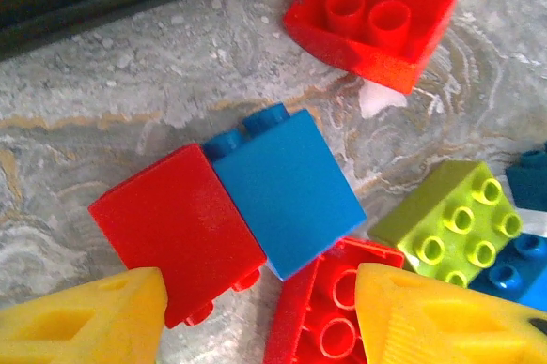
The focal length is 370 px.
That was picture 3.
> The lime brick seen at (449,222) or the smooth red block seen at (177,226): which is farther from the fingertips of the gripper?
lime brick
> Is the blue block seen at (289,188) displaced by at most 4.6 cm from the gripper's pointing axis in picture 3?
Yep
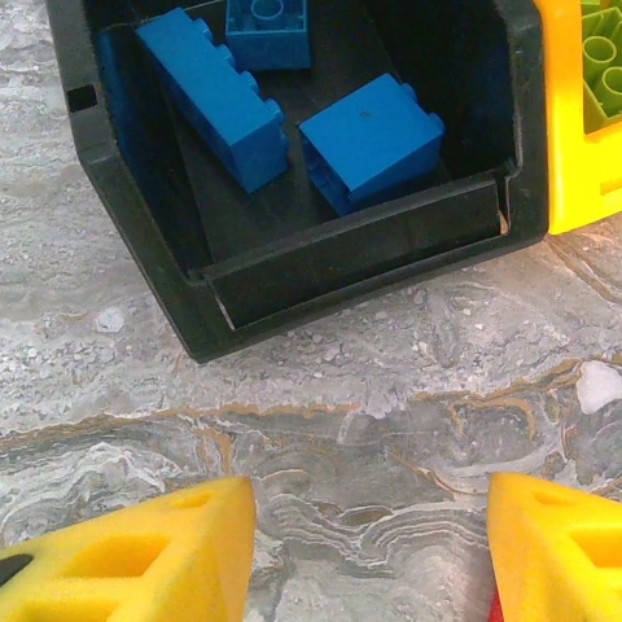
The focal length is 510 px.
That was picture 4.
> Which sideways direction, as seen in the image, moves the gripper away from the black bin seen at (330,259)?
right
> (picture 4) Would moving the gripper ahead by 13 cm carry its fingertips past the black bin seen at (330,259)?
Yep
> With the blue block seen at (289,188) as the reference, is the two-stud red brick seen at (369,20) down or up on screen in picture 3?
up
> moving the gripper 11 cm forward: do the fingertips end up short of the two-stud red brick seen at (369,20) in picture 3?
Nope
